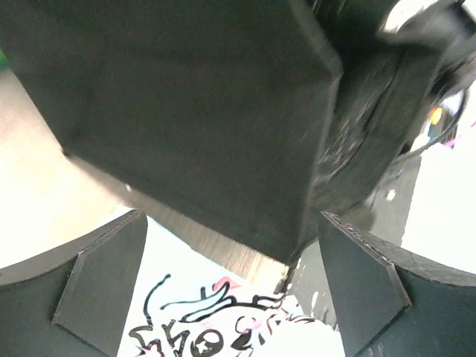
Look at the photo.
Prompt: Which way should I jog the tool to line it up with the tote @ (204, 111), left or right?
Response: left

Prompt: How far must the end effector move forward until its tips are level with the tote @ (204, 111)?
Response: 2.5 inches

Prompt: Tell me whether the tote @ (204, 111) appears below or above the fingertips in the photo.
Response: above

